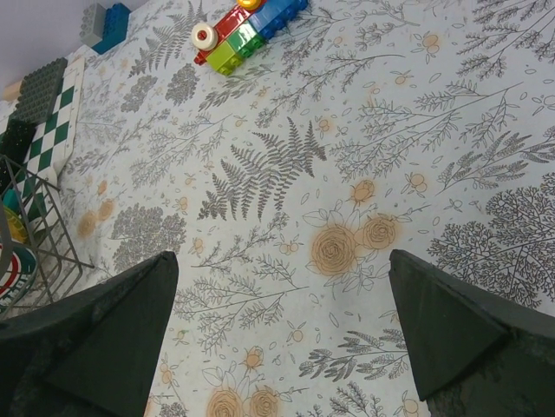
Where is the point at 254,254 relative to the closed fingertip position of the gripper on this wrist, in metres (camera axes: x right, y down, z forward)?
(-0.024, 0.023, 0.209)

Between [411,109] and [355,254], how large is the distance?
0.133 meters

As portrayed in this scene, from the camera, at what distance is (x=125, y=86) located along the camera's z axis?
0.569 metres

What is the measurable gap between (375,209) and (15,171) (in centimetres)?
64.0

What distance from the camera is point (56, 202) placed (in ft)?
1.857

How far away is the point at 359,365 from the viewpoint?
279 mm

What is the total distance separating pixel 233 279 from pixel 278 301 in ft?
0.182

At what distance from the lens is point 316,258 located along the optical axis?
1.060ft

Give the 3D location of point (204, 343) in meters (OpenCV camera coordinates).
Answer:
(-0.070, 0.129, 0.358)

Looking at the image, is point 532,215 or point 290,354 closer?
point 532,215

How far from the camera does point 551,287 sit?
233 mm

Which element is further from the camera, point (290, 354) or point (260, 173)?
point (260, 173)

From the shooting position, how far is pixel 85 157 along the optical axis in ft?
1.863

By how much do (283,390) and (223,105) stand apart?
0.310m

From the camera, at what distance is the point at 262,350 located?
1.063ft

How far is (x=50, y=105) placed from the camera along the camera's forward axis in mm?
671

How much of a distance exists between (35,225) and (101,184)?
0.132m

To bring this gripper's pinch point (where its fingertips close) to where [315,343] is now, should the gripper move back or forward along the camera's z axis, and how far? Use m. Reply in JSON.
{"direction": "forward", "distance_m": 0.153}

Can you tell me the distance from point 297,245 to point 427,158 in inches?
5.18

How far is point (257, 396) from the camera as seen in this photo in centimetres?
31.4

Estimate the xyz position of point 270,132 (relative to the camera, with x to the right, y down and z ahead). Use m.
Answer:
(-0.007, -0.079, 0.392)

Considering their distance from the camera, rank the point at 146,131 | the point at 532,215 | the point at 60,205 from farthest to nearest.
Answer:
the point at 60,205 → the point at 146,131 → the point at 532,215

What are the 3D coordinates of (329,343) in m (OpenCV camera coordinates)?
(0.042, 0.107, 0.296)

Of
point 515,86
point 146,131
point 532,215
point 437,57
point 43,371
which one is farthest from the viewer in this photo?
point 146,131

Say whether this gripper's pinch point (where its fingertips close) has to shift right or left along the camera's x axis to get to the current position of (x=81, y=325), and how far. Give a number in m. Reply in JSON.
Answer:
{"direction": "left", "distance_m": 0.044}

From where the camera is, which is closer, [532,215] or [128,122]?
[532,215]

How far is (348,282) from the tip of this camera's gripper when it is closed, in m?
0.168
